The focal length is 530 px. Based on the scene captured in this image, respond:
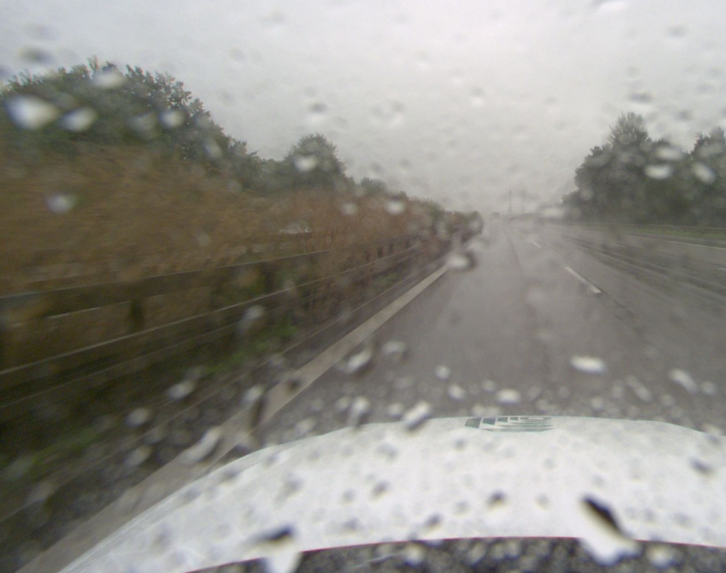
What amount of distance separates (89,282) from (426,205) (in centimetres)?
1905

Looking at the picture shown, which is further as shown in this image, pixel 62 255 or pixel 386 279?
pixel 386 279

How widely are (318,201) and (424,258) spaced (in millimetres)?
6692

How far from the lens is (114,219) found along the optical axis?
5133 mm

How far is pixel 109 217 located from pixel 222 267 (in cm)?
141

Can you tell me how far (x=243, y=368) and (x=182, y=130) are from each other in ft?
247

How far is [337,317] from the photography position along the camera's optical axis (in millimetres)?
8151

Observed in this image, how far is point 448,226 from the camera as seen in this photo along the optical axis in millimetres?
23696

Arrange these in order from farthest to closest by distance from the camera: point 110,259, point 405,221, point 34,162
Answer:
point 405,221 > point 110,259 > point 34,162

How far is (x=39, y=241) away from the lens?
4415 millimetres

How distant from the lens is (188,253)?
21.4 ft

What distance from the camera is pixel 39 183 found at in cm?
483

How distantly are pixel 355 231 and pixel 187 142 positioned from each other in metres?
67.6

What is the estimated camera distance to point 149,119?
56.8 meters

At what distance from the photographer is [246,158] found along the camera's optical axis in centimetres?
7562

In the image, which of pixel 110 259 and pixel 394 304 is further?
pixel 394 304

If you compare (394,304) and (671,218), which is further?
(671,218)

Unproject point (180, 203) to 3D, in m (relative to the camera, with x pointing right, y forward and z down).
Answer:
(-1.71, 5.83, -0.86)

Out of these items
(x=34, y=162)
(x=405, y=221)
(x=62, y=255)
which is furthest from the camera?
(x=405, y=221)

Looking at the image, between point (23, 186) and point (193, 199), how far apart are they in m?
1.88

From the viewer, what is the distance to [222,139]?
249 ft

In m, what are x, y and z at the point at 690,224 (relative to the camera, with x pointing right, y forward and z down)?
(35.63, 50.97, -6.33)

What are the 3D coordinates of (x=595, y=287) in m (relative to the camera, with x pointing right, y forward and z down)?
(4.97, 10.62, 0.07)
